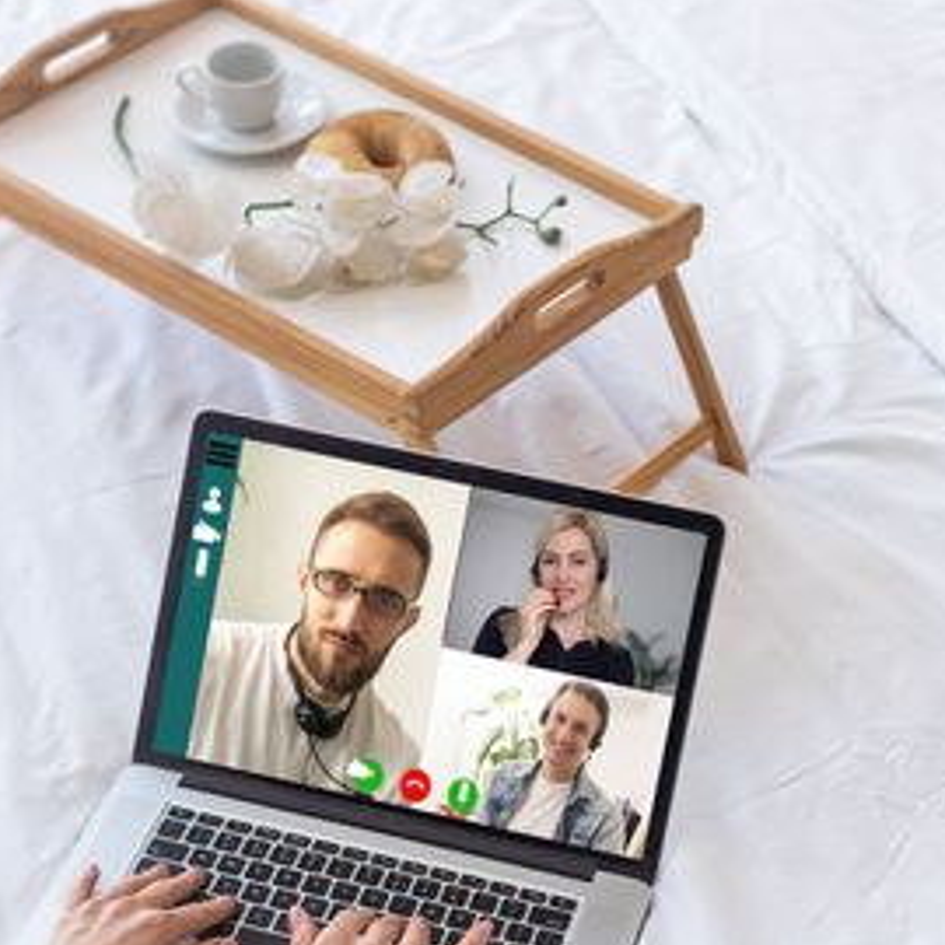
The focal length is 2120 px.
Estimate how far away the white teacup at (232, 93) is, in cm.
166.2
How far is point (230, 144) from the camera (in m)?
1.674
